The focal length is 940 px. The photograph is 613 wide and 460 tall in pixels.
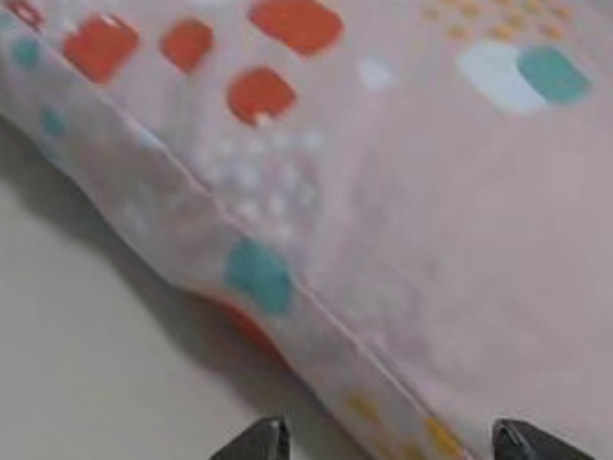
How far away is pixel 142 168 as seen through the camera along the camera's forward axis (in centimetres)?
35.4

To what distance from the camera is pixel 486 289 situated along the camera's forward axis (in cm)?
28.5

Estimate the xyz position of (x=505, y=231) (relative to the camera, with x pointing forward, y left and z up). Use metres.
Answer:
(0.293, -0.061, -0.001)

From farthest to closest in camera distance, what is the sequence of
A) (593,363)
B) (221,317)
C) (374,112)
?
(221,317), (374,112), (593,363)

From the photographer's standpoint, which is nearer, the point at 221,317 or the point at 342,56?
the point at 342,56

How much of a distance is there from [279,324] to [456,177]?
0.253 ft

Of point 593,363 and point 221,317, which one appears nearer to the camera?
point 593,363

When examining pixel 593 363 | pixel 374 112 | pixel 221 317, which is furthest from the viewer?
pixel 221 317

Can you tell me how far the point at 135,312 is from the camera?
15.91 inches

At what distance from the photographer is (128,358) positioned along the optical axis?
38.7cm

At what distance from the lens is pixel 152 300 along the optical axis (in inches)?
16.07

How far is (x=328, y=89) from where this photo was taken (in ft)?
1.08

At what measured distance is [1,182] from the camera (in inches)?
18.07

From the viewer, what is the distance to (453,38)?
0.34m

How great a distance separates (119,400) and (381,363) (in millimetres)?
131

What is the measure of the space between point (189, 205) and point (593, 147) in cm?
13.9

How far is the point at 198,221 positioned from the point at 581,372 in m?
0.14

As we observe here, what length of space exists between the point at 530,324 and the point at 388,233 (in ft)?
0.17

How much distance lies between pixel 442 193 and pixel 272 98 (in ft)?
0.24

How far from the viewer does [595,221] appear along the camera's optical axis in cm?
29.3

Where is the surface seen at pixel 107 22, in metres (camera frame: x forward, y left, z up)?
(0.370, 0.076, 0.079)

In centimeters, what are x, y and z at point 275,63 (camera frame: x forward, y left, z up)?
(34.0, 1.1, 5.8)
